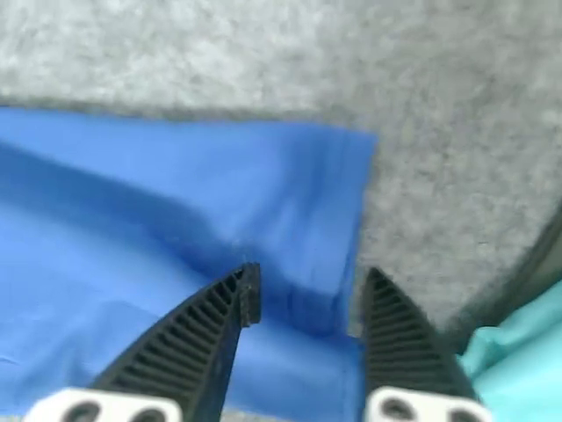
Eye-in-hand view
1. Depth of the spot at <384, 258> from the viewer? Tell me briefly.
About 171 millimetres from the camera.
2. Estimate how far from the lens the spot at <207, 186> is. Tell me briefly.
About 160 millimetres from the camera.
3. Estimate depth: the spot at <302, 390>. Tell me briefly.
Around 174 millimetres.
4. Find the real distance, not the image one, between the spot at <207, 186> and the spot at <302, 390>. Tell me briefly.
The distance is about 98 millimetres.
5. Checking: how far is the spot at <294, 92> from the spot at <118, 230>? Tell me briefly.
About 91 millimetres, straight-line.
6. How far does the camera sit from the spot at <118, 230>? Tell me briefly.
Approximately 165 millimetres.
